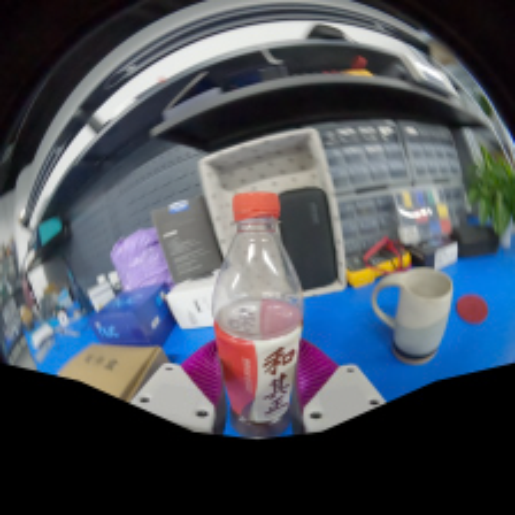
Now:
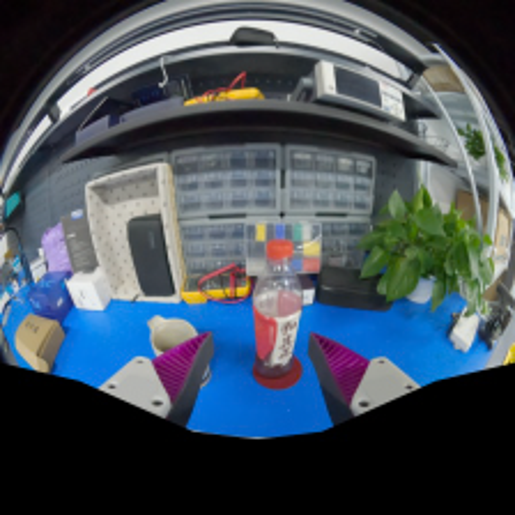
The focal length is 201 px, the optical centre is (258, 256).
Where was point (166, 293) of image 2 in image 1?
[327, 281]
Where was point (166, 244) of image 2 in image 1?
[333, 216]
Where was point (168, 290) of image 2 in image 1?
[331, 277]
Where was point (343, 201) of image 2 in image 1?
[444, 168]
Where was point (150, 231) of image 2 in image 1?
[312, 202]
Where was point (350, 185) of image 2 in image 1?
[444, 154]
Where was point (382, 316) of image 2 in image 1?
[496, 258]
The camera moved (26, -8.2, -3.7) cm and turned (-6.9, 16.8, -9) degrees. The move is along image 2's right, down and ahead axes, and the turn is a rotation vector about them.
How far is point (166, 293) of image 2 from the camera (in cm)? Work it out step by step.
Match in image 1: (327, 281)
Lens distortion: too large to triangulate
Depth by eye ≈ 48.8 cm
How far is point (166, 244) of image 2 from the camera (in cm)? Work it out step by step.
Match in image 1: (333, 216)
Lens distortion: too large to triangulate
Depth by eye ≈ 43.5 cm
